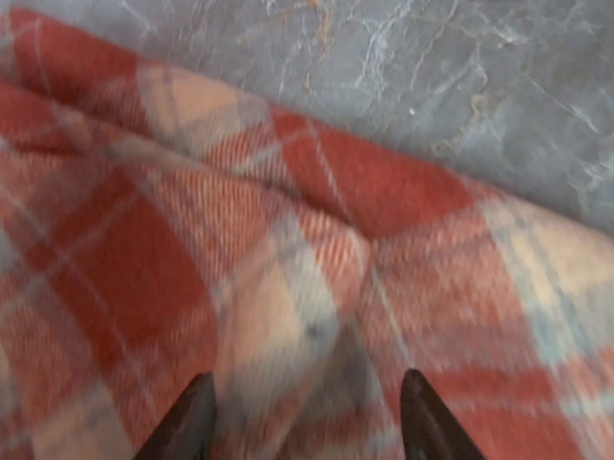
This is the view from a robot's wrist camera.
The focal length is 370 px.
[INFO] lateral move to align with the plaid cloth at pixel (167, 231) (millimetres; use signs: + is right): -46
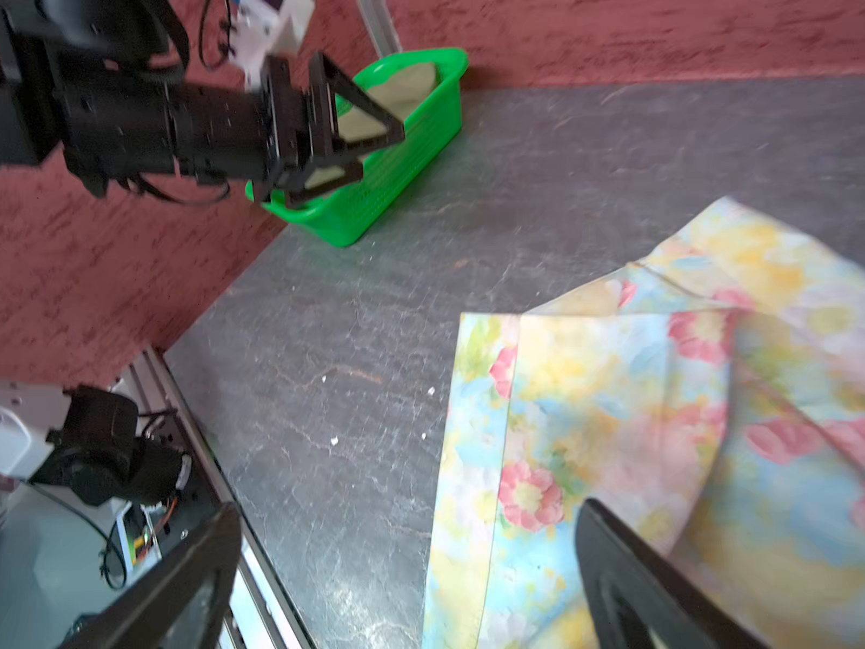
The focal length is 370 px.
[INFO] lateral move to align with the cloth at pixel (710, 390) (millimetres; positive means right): 205
